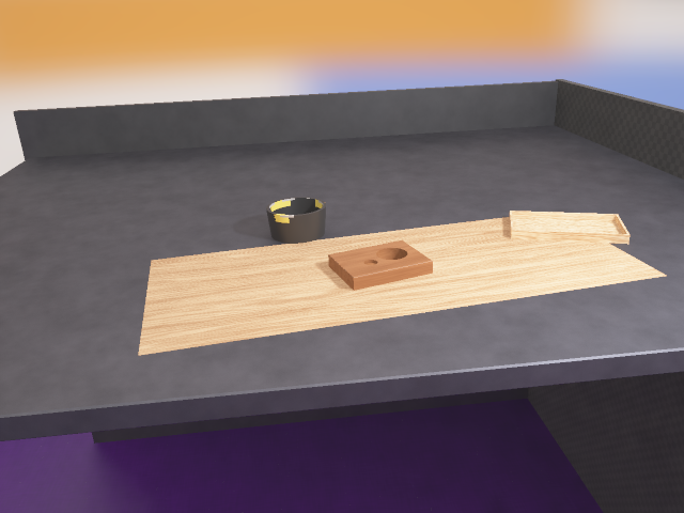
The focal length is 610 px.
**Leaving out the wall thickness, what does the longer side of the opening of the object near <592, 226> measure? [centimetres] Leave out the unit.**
15.9

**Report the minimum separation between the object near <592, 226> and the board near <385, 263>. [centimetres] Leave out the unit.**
16.8

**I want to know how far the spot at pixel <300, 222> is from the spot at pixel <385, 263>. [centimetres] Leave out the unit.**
17.6

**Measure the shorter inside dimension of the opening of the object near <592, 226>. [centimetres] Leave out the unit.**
8.7

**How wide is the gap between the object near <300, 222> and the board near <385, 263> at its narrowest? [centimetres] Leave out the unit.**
10.0

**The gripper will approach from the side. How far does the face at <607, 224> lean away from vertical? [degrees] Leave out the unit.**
88

